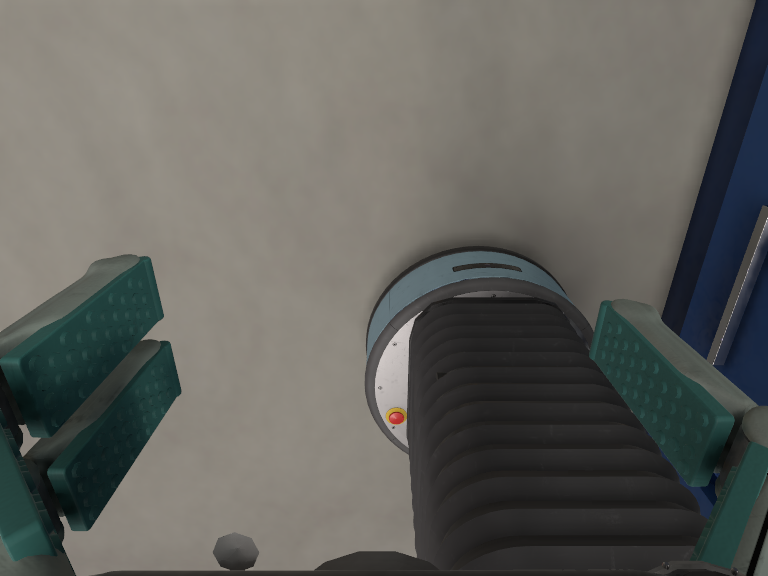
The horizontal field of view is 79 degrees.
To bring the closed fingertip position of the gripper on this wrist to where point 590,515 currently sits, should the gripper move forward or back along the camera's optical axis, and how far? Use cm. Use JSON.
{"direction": "forward", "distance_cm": 33.6}

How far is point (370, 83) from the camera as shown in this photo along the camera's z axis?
952 millimetres

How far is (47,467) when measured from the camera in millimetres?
96

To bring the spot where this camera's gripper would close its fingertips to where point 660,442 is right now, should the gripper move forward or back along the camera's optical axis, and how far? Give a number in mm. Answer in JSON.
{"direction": "back", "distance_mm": 31}

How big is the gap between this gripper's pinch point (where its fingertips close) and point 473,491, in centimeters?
44.3

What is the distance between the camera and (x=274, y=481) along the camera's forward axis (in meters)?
1.445

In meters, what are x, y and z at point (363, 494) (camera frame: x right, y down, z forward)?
(-0.065, 0.652, 1.471)

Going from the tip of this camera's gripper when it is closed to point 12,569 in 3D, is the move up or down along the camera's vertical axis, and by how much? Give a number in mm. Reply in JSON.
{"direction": "down", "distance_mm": 19}

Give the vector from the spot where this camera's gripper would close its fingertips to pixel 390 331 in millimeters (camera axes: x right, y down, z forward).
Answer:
(14, 76, 796)

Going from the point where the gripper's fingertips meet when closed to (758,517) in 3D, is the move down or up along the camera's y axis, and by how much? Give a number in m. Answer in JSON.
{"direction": "down", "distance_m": 0.022}

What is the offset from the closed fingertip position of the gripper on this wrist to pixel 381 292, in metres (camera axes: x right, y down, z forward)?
(-0.005, 0.000, 1.028)

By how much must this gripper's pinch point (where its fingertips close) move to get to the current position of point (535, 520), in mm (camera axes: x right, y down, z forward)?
(152, 222, 334)

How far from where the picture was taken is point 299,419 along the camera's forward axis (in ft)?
4.386

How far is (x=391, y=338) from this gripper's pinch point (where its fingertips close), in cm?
80.8

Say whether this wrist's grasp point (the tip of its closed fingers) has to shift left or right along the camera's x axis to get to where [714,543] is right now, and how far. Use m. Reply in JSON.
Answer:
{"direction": "right", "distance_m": 0.046}

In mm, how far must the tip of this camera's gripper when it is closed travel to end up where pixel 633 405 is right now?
67

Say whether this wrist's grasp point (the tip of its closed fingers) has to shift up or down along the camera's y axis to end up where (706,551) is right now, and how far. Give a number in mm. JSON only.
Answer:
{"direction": "down", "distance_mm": 24}

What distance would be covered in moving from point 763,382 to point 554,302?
38.1cm

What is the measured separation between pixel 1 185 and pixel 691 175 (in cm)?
153.9

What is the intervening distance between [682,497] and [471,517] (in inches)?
9.24
